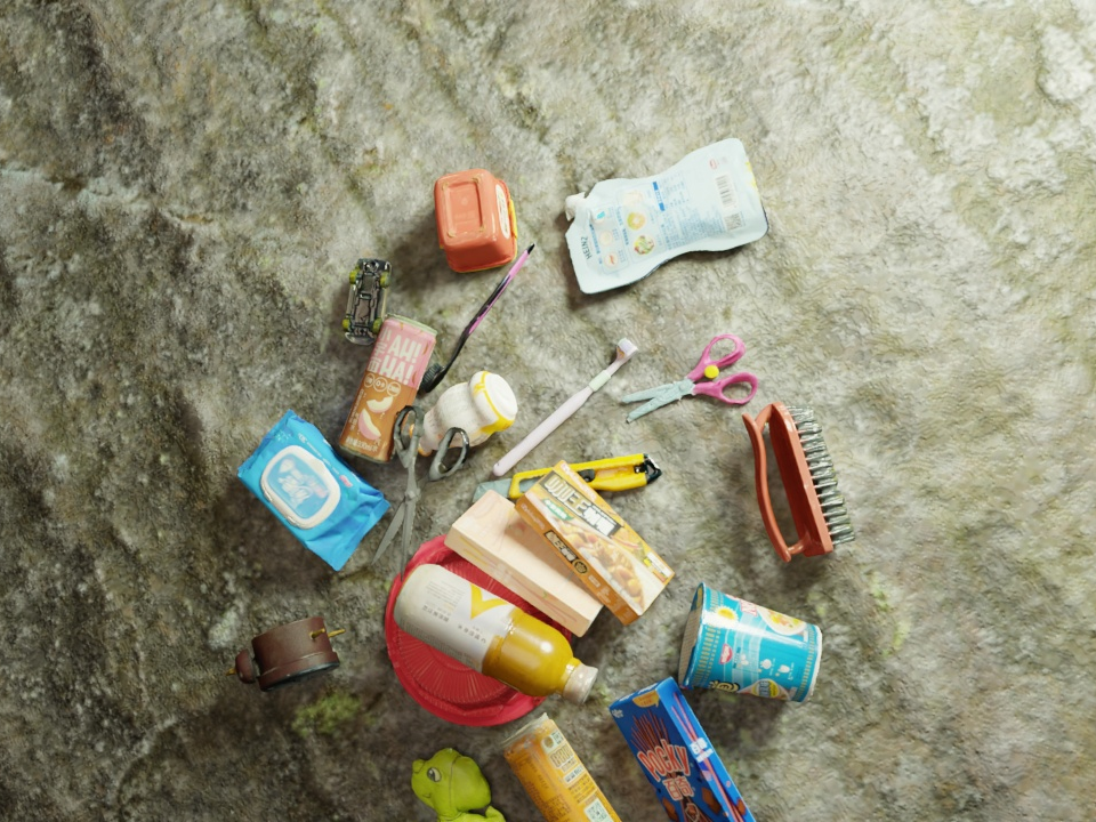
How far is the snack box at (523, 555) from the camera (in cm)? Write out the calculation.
Opposite edges: (462, 513), (601, 609)
Actual size ≈ 16.1 cm
Size in the image = √((601 − 462)² + (609 − 513)²) = 169 px
Focal length ≈ 1050 px
Distance = focal length × actual size / size in the image = 1050 × 16.1 / 169 = 100.0 cm
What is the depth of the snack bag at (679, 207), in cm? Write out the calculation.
Opposite edges: (567, 248), (756, 185)
Actual size ≈ 19.6 cm
Size in the image = √((756 − 567)² + (248 − 185)²) = 199 px
Distance = focal length × actual size / size in the image = 1050 × 19.6 / 199 = 103.4 cm
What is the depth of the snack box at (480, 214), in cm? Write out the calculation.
Opposite edges: (475, 168), (475, 271)
Actual size ≈ 10.4 cm
Size in the image = 271 − 168 = 103 px
Distance = focal length × actual size / size in the image = 1050 × 10.4 / 103 = 106.0 cm
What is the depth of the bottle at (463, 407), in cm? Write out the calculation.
Opposite edges: (420, 448), (513, 391)
Actual size ≈ 11.0 cm
Size in the image = √((513 − 420)² + (448 − 391)²) = 109 px
Distance = focal length × actual size / size in the image = 1050 × 11.0 / 109 = 106.0 cm
